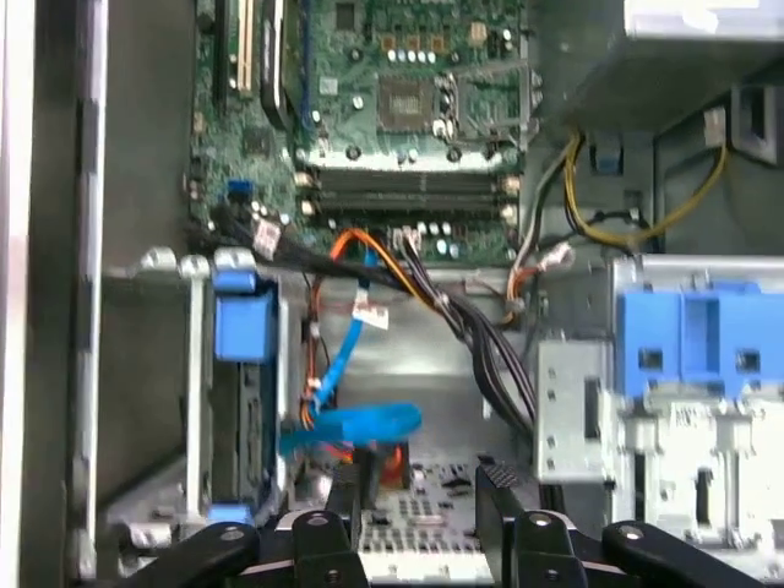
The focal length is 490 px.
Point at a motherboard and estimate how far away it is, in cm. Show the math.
Pixel: (347, 113)
Edge pixels: (193, 122), (519, 133)
Size in pixels = √((519 − 193)² + (133 − 122)²) = 326 px
True size ≈ 23.9 cm
Distance = focal length × true size / size in pixels = 490 × 23.9 / 326 = 35.9 cm
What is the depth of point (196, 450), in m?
0.22
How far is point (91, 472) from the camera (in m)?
0.20
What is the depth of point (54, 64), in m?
0.20
